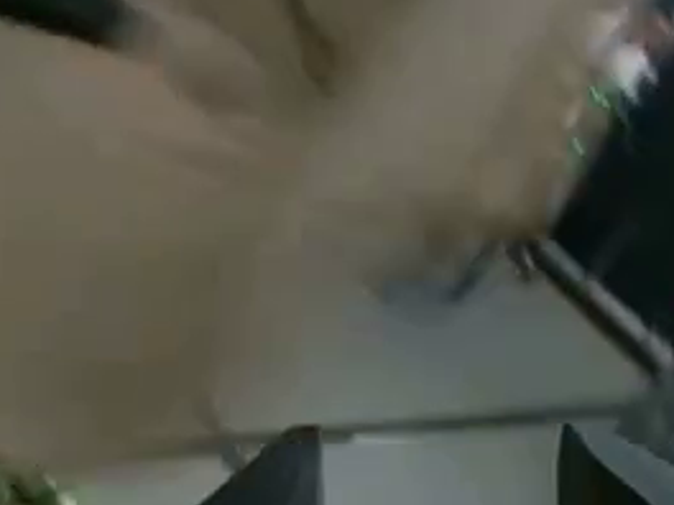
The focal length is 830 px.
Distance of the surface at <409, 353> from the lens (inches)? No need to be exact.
Approximately 121 in

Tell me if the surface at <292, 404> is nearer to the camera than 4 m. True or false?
True

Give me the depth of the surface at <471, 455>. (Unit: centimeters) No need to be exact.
Approximately 272 cm

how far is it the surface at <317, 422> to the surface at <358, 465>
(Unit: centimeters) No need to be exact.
Approximately 18 cm

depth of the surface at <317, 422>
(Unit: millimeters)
Approximately 2415 mm

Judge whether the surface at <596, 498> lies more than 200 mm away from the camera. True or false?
False

